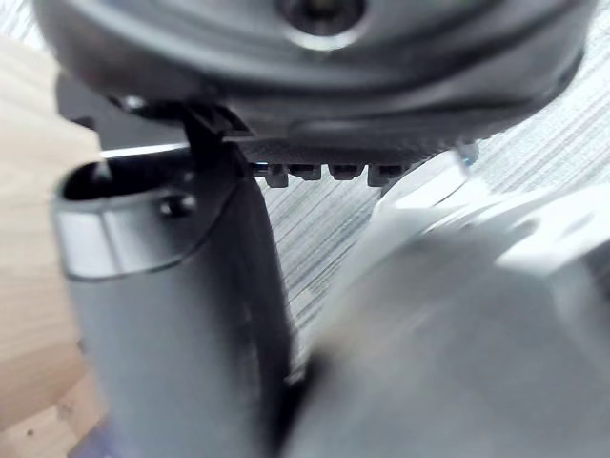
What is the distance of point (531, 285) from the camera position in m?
0.072

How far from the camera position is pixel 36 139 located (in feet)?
0.852

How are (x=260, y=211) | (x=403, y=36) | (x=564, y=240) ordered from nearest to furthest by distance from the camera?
(x=403, y=36) < (x=260, y=211) < (x=564, y=240)

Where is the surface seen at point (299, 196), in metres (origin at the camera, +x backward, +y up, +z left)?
(-0.639, 0.085, 0.027)

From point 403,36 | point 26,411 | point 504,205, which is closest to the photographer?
point 403,36

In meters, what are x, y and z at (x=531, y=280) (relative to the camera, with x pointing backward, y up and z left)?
(-0.074, -0.012, -0.057)

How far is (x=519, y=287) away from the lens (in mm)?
73

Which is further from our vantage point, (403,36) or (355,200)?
(355,200)

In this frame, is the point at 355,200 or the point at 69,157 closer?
the point at 69,157

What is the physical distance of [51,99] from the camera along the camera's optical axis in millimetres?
248

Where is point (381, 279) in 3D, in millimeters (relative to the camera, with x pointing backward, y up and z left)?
(-110, -17, -27)

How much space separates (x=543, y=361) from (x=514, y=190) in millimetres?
594

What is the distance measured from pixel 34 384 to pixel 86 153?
49.9cm

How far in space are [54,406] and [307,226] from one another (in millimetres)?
714

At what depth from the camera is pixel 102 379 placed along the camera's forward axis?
5.2cm

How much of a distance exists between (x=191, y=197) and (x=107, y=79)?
2.4 cm

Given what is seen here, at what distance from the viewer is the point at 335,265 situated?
618mm

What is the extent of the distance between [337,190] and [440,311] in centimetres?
55.3

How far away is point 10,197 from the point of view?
0.273 meters

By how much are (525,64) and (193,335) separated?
0.245 feet

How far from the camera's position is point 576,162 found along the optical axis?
0.507 m

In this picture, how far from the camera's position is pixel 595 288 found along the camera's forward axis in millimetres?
66

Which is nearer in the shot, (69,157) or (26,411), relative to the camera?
(69,157)
